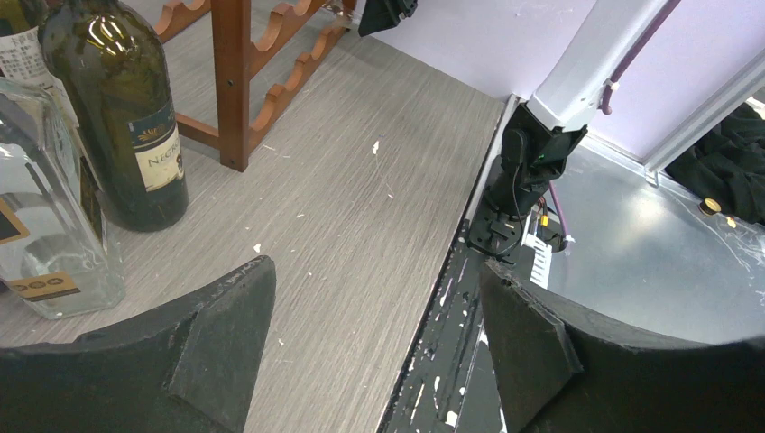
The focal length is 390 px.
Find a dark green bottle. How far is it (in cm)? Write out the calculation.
Position in the image: (122, 108)
Edge pixels: (81, 129), (170, 89)
Size in pixels = √((170 − 81)² + (129 − 89)²) = 98 px
Physical size ≈ 6.9 cm
Distance = focal length × physical size / size in pixels = 390 × 6.9 / 98 = 27.5 cm
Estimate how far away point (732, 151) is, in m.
0.714
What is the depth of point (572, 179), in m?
0.650
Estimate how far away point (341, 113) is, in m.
0.588
